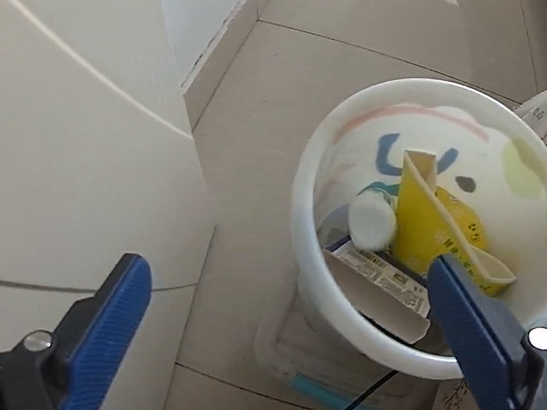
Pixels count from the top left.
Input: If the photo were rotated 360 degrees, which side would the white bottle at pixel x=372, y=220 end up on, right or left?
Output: right
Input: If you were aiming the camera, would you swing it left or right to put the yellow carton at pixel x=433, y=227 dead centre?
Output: right
